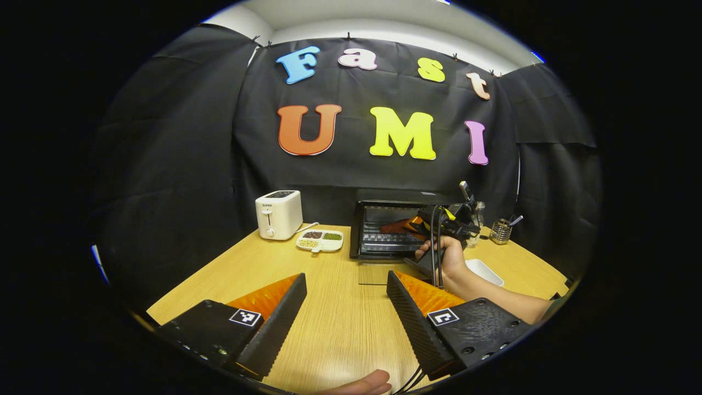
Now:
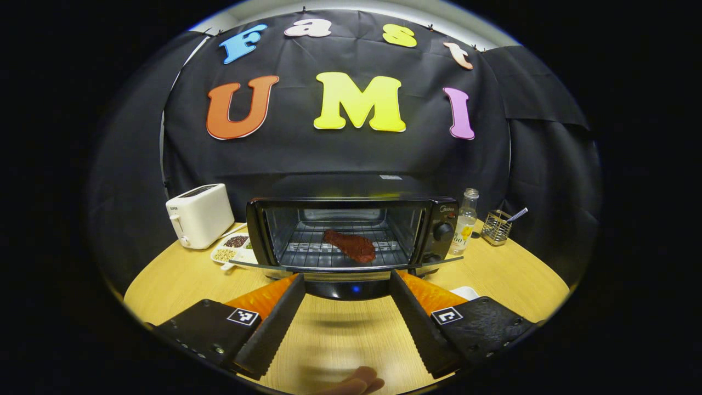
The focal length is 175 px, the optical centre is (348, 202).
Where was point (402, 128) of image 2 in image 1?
[433, 157]
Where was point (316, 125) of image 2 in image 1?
[371, 152]
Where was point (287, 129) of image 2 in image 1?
[348, 152]
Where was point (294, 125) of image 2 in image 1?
[354, 150]
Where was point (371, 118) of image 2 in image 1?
[411, 148]
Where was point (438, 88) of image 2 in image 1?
[461, 121]
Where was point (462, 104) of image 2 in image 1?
[479, 135]
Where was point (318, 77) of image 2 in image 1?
[371, 110]
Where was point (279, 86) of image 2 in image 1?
[342, 115]
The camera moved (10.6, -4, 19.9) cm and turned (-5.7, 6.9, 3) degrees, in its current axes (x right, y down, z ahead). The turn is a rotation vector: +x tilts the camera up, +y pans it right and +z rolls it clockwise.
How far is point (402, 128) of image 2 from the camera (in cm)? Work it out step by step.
Same point in image 1: (433, 157)
Lens distortion: too large to triangulate
Estimated depth ≈ 54.9 cm
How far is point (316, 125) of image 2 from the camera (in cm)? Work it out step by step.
Same point in image 1: (371, 152)
Lens distortion: too large to triangulate
Estimated depth ≈ 51.7 cm
